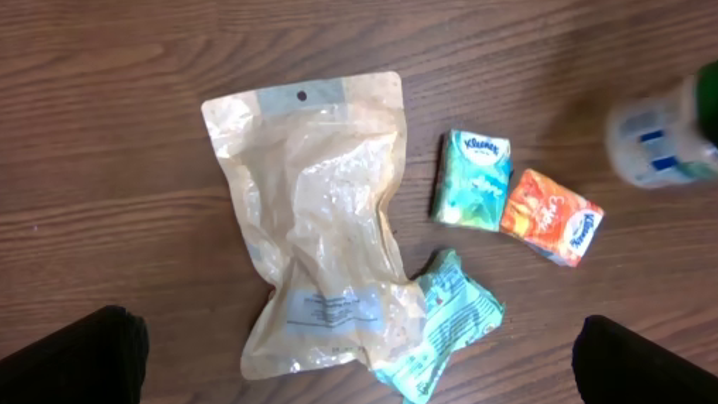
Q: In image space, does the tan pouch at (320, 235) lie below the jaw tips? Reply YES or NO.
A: NO
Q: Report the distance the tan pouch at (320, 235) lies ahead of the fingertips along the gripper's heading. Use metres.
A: 0.206 metres
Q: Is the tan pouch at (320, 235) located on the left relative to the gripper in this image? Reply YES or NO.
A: YES
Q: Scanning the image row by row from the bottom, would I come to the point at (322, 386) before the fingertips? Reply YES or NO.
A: YES
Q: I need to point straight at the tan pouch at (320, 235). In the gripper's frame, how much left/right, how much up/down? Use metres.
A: left by 0.026 metres; down by 0.113 metres
